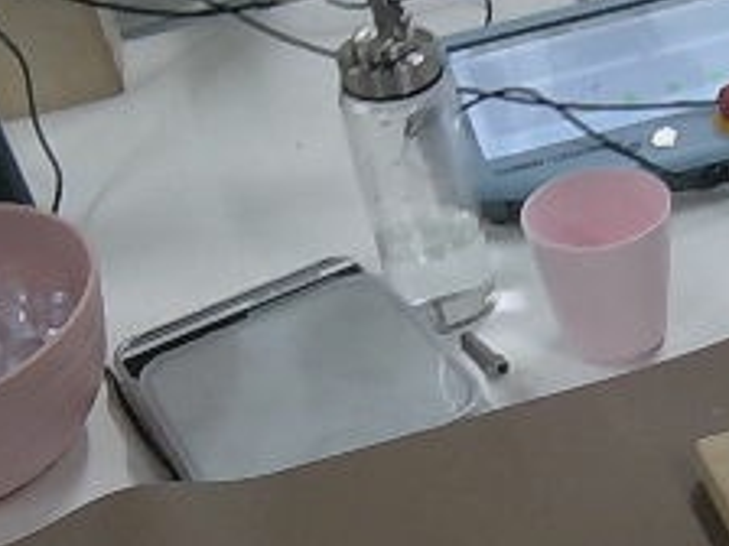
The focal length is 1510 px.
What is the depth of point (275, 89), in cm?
108.6
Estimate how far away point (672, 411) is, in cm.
59.6
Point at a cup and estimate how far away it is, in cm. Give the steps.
Pixel: (593, 222)
Edges: (595, 167), (595, 362)
Apparent size = 362 - 167 = 195 px
Real size ~ 10.1 cm
Distance = focal length * real size / apparent size = 1510 * 10.1 / 195 = 78.2 cm
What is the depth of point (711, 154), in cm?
88.2
